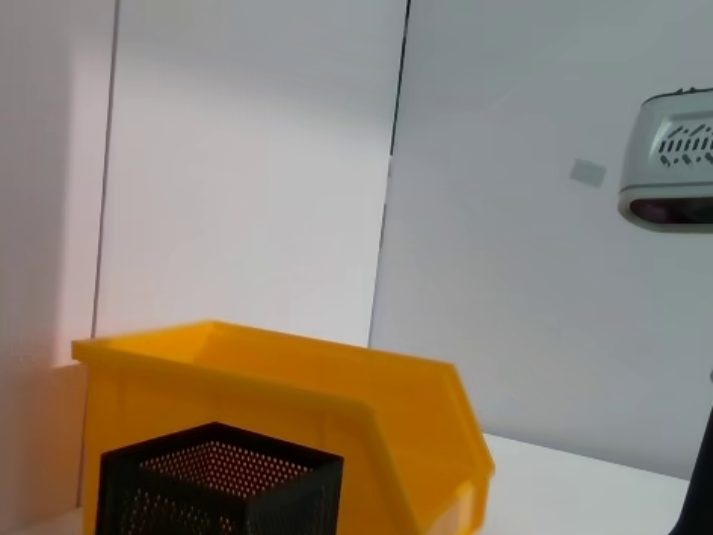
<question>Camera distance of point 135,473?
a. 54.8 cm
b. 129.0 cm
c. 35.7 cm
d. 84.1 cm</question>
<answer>c</answer>
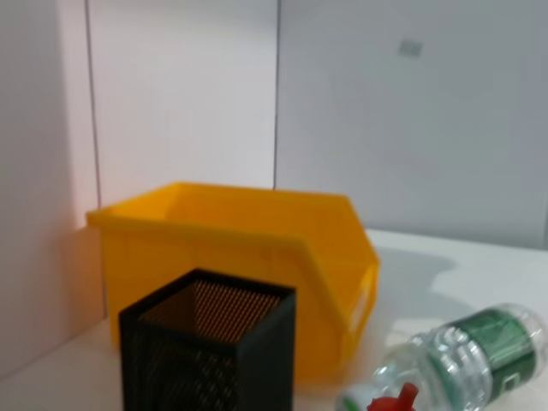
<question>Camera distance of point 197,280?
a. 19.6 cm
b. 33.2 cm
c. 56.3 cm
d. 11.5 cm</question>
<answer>b</answer>
